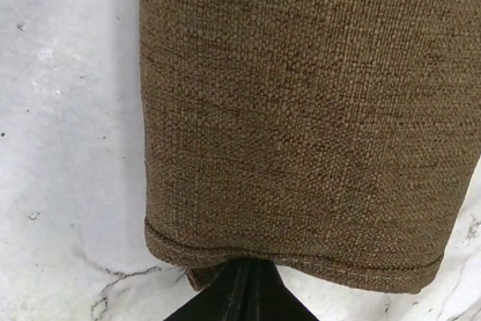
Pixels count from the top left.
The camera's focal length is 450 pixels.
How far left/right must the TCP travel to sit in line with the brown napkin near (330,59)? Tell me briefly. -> Probably 1.8 cm right.
